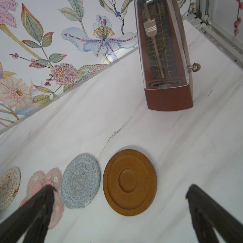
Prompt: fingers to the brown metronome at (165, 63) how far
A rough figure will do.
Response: 19 cm, roughly.

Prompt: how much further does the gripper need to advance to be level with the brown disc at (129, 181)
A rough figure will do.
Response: Something like 12 cm.

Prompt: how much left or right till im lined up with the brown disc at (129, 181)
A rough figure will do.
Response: Roughly 2 cm right for the brown disc at (129, 181).

